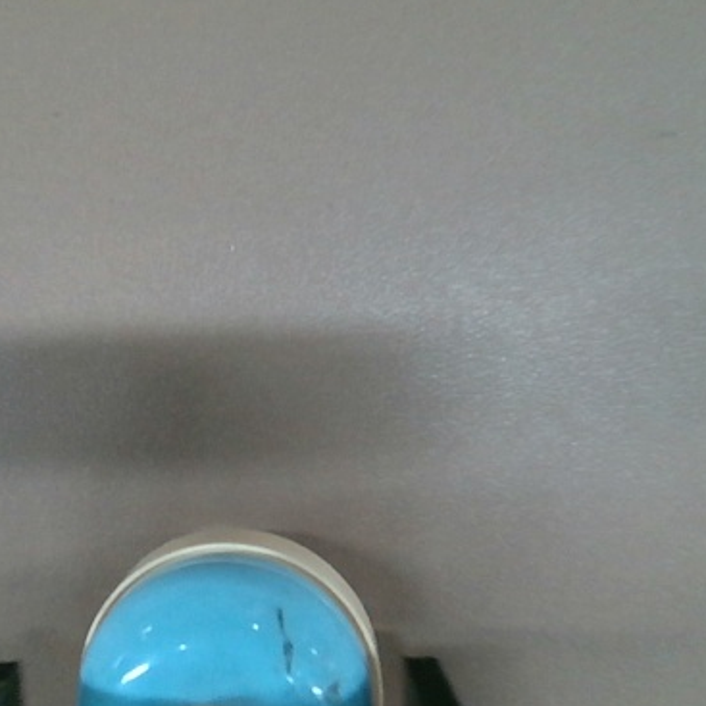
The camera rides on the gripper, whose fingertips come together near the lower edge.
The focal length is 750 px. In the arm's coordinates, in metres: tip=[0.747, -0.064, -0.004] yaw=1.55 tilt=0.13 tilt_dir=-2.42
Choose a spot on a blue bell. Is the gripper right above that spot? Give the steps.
Blue bell: at (227, 699)
Going straight down, the gripper lands at: (211, 681)
Error right in the picture ≈ 0.009 m
Error up in the picture ≈ 0.012 m (measured parallel to the ground, though from here the point appears below the landing spot)
Picture right, in the arm's axes = (cos(yaw), sin(yaw)) = (cos(1.55), sin(1.55)) = (0.021, 1.000)
Picture up, in the arm's axes = (-sin(yaw), cos(yaw)) = (-1.000, 0.021)
Move = error right × picture right + error up × picture up = 0.009 × (0.021, 1.000) + 0.012 × (-1.000, 0.021) = (-0.012, 0.009) m
New position = tip + move = (0.747, -0.064) + (-0.012, 0.009) = (0.735, -0.055) m
Length of the move = √((-0.012)² + 0.009²) = 0.015 m
Lined up (within 0.02 m)? 0.015 < 0.02, so yes
